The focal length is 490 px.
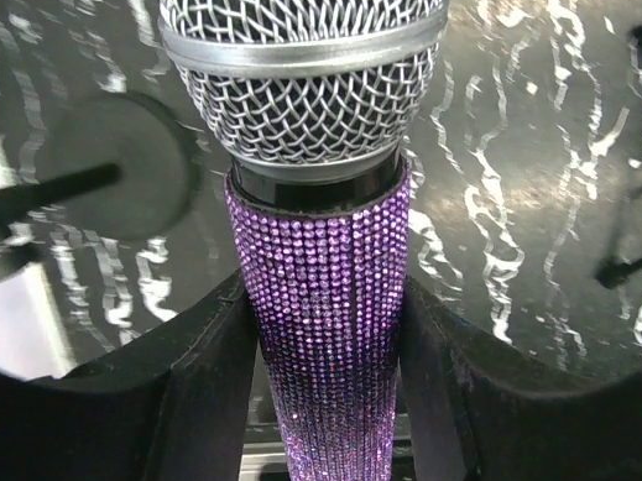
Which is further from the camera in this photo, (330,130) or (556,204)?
(556,204)

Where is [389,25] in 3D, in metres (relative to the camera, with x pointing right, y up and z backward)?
(0.011, 0.033, -0.074)

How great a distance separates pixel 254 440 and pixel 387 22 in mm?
447

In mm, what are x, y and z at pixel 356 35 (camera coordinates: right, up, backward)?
(5, 31, -72)

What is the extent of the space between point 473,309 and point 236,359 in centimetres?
30.5

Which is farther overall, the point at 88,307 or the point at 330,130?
the point at 88,307

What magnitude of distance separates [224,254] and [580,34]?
11.87 inches

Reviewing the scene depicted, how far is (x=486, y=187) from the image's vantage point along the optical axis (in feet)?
1.14

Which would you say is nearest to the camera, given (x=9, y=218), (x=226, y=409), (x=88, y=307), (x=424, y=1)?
(x=424, y=1)

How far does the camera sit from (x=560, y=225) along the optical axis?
1.147 feet

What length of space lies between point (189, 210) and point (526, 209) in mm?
256

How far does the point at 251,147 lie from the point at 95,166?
299 millimetres

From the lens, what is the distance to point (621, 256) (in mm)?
351

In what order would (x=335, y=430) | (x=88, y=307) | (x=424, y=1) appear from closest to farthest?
(x=424, y=1) → (x=335, y=430) → (x=88, y=307)

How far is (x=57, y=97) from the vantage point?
369mm

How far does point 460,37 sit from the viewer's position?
31.7cm

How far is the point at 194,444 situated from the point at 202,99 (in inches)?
2.29

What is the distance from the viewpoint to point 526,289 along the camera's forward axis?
0.37 meters

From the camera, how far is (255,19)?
0.232ft

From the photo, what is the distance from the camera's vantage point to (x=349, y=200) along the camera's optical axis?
0.10 meters

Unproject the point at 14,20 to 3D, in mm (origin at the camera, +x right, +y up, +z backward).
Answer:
(-227, 163, -354)

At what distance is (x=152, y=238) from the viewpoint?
0.40 meters
